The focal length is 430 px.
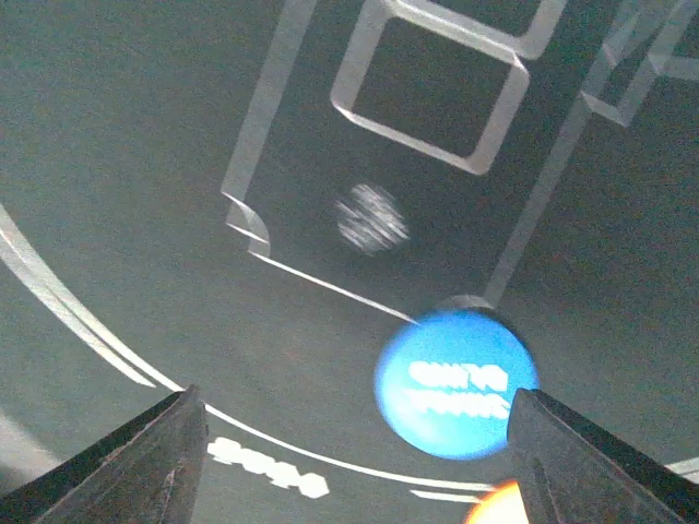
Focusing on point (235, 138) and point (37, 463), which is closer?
point (235, 138)

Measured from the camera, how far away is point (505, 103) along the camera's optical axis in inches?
4.78

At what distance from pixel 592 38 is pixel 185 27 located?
11.5 centimetres

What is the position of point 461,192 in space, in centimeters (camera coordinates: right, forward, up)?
(3.4, 12.7, 2.1)

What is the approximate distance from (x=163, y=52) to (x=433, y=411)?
0.136m

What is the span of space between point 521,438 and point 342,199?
0.079 m

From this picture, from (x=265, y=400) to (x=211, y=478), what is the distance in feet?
0.122

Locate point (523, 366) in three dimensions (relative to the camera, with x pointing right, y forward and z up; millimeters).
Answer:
(55, 131, -32)

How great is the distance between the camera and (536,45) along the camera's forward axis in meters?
0.118

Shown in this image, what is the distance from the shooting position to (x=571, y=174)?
12.4cm

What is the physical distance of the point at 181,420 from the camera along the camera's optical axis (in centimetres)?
8.2

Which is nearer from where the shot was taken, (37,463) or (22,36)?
(22,36)

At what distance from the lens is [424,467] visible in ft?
0.471

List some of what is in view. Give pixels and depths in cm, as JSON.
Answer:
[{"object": "blue button", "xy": [453, 382], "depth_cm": 13.3}, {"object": "orange button", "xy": [504, 507], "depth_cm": 14.2}]

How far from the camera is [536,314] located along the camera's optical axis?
132 mm

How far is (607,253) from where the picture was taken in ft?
0.417

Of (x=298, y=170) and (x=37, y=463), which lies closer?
(x=298, y=170)

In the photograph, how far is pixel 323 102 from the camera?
0.408 feet
